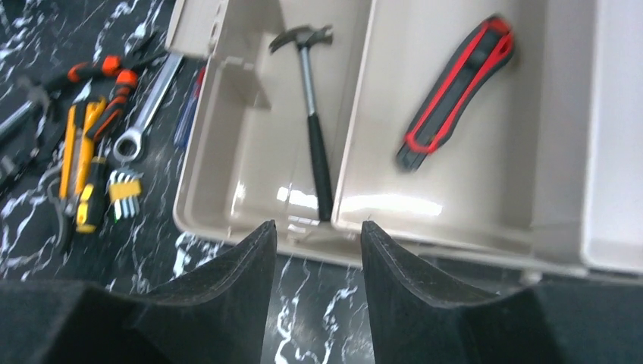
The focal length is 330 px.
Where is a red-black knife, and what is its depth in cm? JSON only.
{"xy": [455, 91], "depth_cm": 26.6}
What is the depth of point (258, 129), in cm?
40.4
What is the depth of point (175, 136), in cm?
39.1
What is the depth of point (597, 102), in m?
0.17
